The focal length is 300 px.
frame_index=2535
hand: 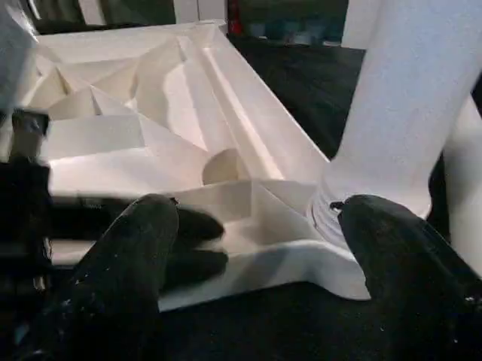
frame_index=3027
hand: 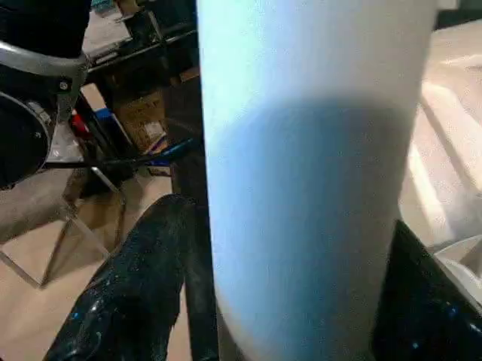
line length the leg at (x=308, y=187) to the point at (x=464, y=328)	38 mm
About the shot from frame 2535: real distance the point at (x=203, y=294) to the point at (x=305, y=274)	53 mm
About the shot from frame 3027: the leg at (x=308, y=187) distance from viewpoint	53 mm
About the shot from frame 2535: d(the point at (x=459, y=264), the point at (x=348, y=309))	91 mm
